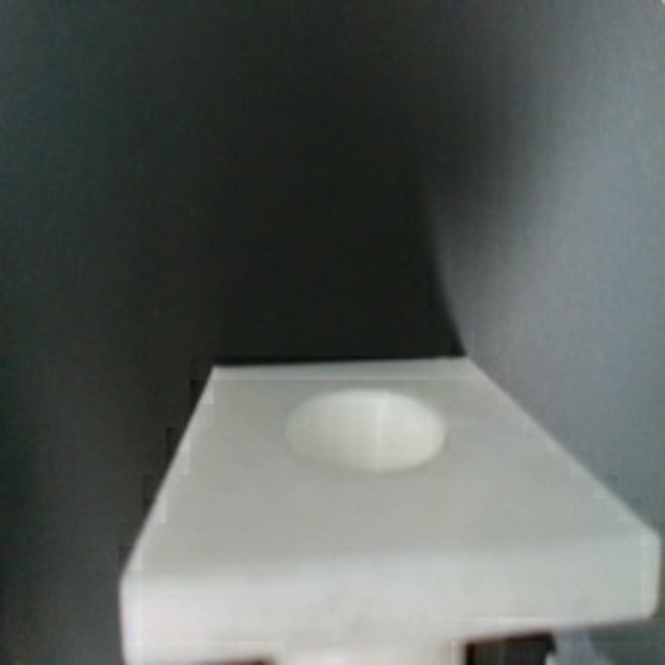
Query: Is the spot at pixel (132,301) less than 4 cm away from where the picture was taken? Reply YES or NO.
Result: NO
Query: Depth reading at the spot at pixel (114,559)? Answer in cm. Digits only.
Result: 11
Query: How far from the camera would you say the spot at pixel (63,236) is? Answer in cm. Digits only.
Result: 9
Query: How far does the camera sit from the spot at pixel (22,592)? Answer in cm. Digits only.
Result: 11
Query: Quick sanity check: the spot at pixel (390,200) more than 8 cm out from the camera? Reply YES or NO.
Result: YES
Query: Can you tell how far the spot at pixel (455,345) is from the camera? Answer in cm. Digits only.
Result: 11
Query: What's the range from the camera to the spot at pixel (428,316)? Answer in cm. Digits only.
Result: 10
